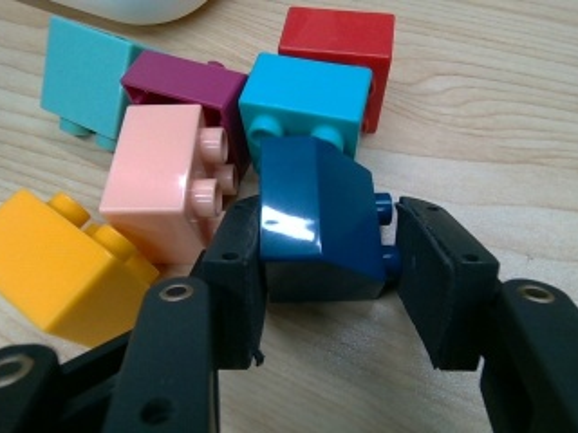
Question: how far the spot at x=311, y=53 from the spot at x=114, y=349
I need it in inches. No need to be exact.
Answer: I get 3 inches.

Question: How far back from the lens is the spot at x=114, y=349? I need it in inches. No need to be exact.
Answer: It's about 3 inches away.

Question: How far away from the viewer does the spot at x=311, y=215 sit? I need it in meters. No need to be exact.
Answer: Roughly 0.08 meters.

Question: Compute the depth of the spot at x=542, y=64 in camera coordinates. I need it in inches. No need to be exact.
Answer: That's 6 inches.

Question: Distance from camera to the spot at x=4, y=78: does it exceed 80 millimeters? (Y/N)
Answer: Y

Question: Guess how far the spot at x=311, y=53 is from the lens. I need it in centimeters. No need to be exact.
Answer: 11 centimeters, roughly.

